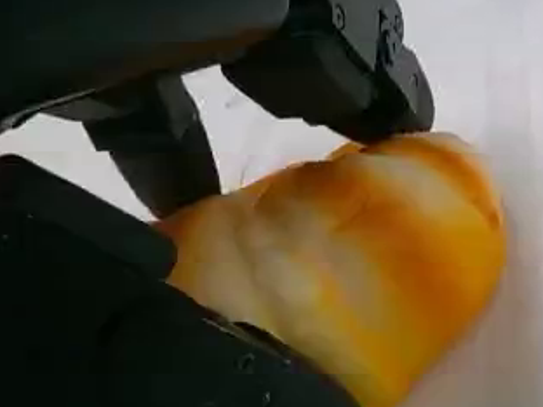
(1) Give the pixel coordinates of the bread roll.
Solution: x=335, y=279
(2) Depth to the point at x=434, y=235, please. Answer in a sentence.
Solution: The camera is 131mm from the point at x=434, y=235.
